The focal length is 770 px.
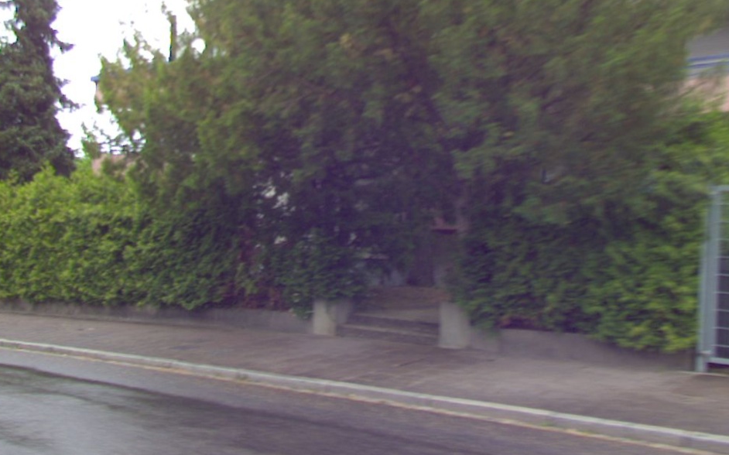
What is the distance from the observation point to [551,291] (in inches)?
395

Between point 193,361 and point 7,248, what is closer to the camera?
point 193,361

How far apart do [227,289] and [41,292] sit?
249 inches

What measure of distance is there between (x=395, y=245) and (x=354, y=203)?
1404 millimetres

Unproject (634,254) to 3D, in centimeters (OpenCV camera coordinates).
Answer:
(323, 32, 933)

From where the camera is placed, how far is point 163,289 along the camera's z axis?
15199 mm

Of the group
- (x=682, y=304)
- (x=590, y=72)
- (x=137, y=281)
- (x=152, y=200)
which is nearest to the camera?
(x=590, y=72)

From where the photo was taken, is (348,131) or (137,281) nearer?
(348,131)

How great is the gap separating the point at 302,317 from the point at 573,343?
189 inches

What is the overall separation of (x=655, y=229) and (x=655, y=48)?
8.53 feet

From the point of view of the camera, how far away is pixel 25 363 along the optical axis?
11.0 m

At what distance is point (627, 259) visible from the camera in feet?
30.3

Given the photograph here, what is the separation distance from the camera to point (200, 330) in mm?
13946

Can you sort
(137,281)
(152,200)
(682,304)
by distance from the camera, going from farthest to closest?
(137,281) > (152,200) > (682,304)

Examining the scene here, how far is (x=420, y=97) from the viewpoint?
974 centimetres

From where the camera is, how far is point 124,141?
13.0m

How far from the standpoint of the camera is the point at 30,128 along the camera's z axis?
24.3 meters

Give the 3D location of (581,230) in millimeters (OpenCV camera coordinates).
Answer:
(2774, 43, 9951)

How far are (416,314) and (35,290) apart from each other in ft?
32.4

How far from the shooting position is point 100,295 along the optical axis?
1654 cm

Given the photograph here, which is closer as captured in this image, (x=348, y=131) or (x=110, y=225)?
(x=348, y=131)

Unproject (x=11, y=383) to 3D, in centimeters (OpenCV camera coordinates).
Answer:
(-852, 366, 1843)

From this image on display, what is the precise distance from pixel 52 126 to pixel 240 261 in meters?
14.1
